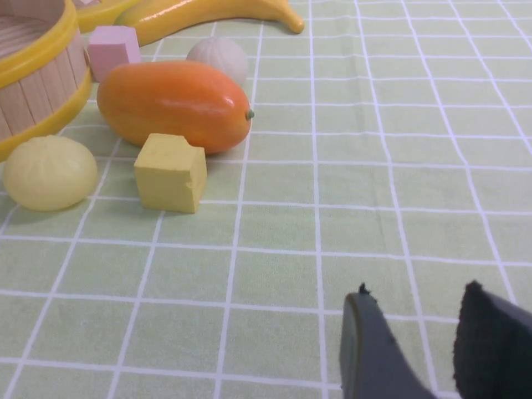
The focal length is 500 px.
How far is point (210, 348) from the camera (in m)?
0.25
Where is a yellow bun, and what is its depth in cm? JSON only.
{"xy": [49, 173], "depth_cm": 30.5}
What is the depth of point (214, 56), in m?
0.38
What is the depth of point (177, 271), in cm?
28.1
